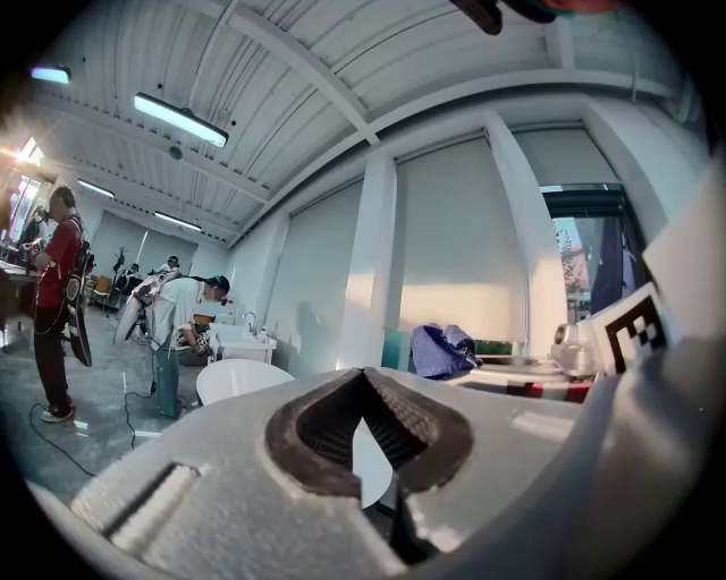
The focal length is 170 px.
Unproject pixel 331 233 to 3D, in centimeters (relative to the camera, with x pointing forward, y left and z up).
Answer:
(176.2, 33.7, 58.3)

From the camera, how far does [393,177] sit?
4.304 feet

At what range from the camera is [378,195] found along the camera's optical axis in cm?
119.8

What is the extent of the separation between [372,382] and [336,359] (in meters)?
1.282

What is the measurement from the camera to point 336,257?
1.606 meters

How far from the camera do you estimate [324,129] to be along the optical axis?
152.0cm

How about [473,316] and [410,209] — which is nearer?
[473,316]

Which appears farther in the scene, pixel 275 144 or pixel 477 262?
pixel 275 144

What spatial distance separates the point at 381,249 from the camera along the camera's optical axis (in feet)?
3.623

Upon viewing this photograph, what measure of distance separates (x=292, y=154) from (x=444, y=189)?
201.7cm

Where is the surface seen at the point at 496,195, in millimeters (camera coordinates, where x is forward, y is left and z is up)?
(829, -807, 573)

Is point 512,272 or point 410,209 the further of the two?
point 410,209

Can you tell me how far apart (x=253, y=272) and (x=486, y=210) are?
3.024 meters

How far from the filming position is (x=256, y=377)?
1086 mm

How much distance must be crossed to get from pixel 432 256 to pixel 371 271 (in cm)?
38.4

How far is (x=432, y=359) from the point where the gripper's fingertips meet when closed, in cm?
4.4

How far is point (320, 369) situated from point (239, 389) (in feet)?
2.050

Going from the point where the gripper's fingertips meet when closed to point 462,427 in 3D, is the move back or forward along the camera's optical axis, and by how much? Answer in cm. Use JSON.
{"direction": "back", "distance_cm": 6.3}

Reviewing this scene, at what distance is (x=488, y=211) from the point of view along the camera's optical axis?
0.845 metres

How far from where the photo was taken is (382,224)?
1136 millimetres

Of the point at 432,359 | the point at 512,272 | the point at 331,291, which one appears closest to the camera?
the point at 432,359

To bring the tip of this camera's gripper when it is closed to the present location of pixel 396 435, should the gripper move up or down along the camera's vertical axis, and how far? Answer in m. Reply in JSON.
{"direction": "down", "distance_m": 0.022}

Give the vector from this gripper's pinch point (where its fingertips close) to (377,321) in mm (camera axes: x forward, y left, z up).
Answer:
(923, -73, -141)

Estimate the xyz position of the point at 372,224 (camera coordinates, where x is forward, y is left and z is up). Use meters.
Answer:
(1.146, -0.060, 0.443)

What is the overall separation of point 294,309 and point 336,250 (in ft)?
2.554

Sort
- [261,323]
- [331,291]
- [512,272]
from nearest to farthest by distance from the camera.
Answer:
1. [512,272]
2. [331,291]
3. [261,323]

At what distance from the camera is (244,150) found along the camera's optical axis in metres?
1.674
